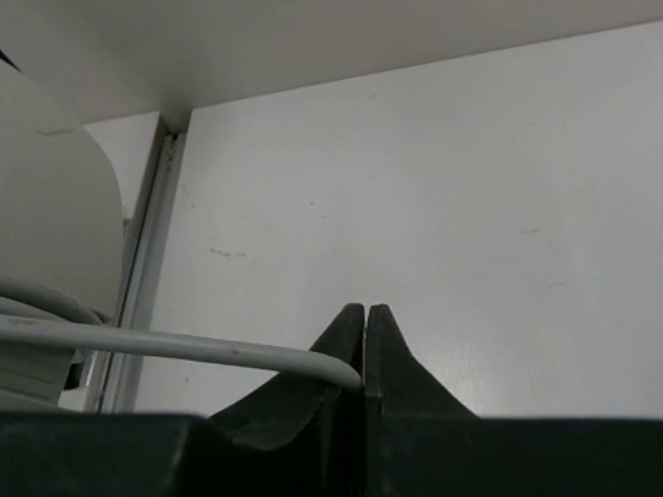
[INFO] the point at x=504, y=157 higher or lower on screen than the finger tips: Higher.
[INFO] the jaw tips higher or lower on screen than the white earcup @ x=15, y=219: Lower.
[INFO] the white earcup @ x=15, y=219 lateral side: Left.
